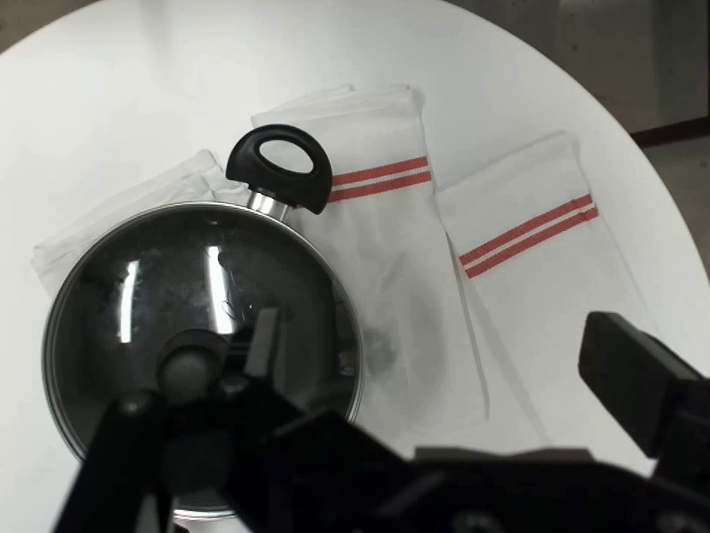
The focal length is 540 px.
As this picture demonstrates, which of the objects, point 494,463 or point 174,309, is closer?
point 494,463

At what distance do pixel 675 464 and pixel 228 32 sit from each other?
0.512 metres

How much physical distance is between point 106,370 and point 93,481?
1.187 ft

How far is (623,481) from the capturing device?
0.308ft

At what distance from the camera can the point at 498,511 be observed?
80 millimetres

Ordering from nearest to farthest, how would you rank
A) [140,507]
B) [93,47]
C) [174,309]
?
[140,507] → [174,309] → [93,47]

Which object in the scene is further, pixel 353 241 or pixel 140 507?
pixel 353 241

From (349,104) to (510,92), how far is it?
0.515ft

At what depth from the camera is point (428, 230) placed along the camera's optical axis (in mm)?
526

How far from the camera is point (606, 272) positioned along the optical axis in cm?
54.6

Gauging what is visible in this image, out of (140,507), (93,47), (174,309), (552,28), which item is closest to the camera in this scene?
(140,507)

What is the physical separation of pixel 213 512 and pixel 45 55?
43.3 centimetres

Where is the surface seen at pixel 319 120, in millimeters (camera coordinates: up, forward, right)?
(136, 505, -33)

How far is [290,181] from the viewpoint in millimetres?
407

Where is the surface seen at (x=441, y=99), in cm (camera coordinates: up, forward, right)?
(15.9, 52.2, 8.2)

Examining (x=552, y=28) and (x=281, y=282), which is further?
(x=552, y=28)

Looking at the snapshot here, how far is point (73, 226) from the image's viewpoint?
50.1 centimetres

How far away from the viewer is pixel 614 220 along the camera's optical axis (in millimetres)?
547

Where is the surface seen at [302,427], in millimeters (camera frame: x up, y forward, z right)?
(-28, 95, -9)

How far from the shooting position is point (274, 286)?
41.0 centimetres

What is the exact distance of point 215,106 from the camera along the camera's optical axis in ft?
1.659

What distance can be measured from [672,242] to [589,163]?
11.6 centimetres

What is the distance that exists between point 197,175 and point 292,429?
17.52 inches
